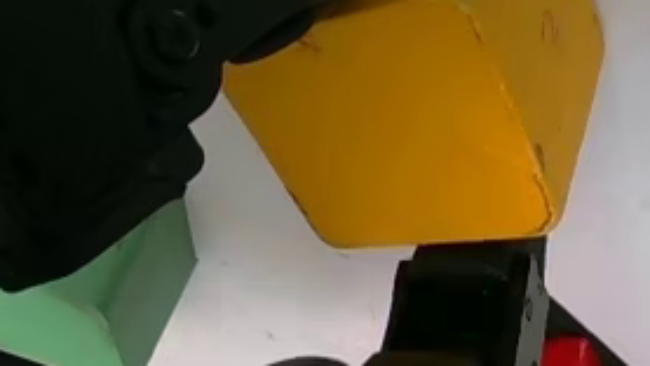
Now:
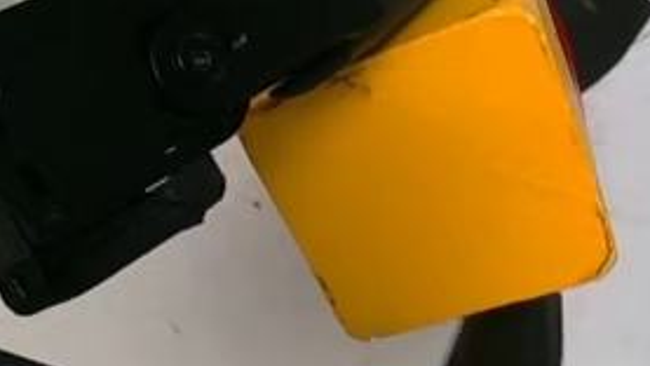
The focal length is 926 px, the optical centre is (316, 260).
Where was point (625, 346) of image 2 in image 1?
out of view
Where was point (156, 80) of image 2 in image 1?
on the gripper
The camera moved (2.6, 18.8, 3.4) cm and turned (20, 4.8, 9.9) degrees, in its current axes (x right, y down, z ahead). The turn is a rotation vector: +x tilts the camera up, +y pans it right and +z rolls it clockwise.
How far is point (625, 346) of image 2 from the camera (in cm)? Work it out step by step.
Same point in image 1: out of view, so can't triangulate
Depth by eye ≈ 28.6 cm
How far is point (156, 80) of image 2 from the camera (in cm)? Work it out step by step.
Same point in image 1: it moves with the camera, so can't triangulate
Depth by eye ≈ 9.0 cm
